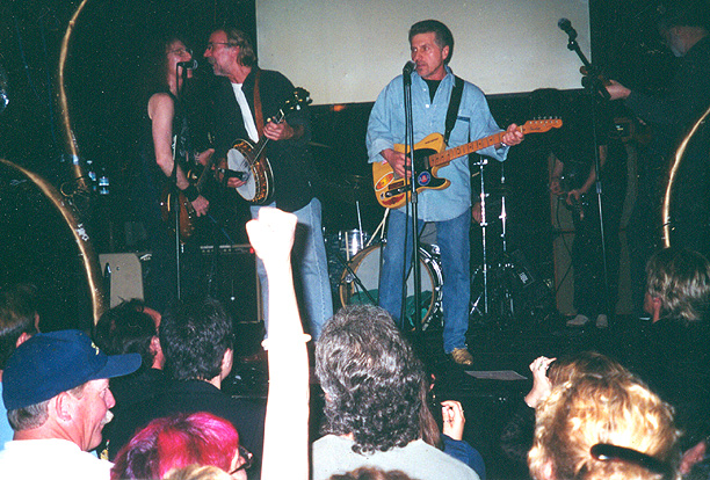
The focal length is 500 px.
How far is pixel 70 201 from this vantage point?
3854 millimetres

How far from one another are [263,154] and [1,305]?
197 cm

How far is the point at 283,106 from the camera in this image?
3621 mm

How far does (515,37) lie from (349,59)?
1.70 m

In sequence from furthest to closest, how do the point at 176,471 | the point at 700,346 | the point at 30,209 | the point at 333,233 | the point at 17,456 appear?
the point at 333,233 > the point at 30,209 > the point at 700,346 > the point at 17,456 > the point at 176,471

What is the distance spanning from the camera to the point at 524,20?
4.93m

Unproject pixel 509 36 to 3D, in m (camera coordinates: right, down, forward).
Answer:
(1.55, -2.04, 5.03)

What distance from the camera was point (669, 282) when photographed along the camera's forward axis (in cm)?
231

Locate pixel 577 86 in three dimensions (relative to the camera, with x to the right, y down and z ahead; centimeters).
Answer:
(224, -155, 507)

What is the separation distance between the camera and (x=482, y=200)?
5.57 meters

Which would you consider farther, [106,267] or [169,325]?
[106,267]

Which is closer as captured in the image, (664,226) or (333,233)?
(664,226)

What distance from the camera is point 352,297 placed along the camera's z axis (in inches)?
220

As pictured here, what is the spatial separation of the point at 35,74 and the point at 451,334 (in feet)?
13.9

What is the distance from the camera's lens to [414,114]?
3963 millimetres

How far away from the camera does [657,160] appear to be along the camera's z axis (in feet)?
13.8

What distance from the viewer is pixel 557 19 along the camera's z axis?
16.2 ft

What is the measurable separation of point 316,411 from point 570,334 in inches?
108

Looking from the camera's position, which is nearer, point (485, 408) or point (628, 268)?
point (485, 408)

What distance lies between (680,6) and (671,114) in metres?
0.88

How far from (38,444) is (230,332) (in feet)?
2.99

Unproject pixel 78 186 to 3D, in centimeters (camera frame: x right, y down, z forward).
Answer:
(-214, -42, 389)

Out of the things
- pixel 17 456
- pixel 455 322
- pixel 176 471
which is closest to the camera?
pixel 176 471
